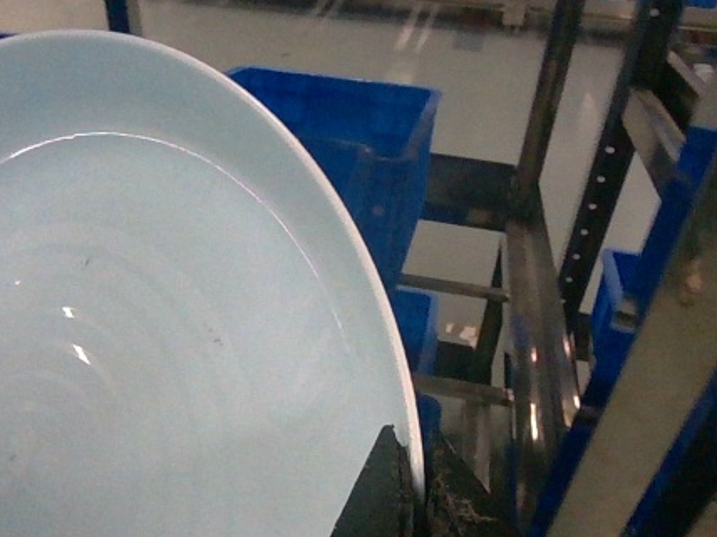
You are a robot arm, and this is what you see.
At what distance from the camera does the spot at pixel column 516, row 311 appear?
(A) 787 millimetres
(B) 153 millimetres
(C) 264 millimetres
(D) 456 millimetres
A
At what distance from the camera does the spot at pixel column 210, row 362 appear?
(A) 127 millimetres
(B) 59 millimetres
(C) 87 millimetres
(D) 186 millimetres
A
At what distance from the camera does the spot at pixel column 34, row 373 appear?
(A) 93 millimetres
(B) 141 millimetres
B
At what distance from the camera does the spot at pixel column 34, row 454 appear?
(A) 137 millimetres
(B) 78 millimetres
A
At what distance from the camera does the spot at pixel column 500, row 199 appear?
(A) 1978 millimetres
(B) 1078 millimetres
B
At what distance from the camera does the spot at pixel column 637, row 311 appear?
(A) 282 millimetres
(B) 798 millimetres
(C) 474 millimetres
A
